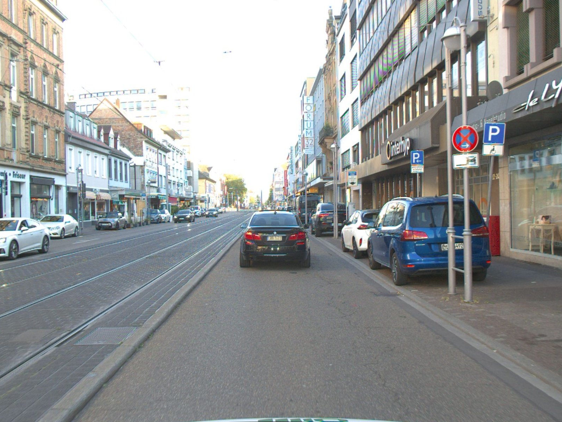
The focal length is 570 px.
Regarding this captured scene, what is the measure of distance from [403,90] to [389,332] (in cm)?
2151

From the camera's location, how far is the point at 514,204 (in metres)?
15.8

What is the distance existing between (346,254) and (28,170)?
89.6 ft

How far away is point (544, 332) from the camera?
6.94 metres

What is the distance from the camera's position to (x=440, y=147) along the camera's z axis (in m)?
17.3

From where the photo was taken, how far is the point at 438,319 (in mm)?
8252

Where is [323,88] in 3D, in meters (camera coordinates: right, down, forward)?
(4.90, -13.47, 65.69)

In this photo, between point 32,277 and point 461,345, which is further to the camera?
point 32,277

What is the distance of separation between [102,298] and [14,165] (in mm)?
29612

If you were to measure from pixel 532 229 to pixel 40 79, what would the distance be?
36.5m

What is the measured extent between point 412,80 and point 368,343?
20.9 meters

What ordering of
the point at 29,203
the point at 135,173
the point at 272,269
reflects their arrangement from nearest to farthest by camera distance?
the point at 272,269 < the point at 29,203 < the point at 135,173

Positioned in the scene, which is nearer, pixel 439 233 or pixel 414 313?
pixel 414 313

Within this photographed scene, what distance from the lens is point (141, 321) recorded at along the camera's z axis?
7.49m

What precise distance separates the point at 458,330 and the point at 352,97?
38.0m

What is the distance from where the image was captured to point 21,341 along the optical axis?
6495 millimetres

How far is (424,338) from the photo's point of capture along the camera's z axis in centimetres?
687

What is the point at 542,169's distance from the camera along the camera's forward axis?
15081mm

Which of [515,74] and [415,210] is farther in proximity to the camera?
[515,74]

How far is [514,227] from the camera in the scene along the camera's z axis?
15.8 meters

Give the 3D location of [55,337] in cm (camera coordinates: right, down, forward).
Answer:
(-266, 142, 667)

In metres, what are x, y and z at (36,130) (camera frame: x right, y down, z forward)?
(-17.50, -5.47, 40.35)

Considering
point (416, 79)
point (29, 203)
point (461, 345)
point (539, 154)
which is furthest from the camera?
point (29, 203)
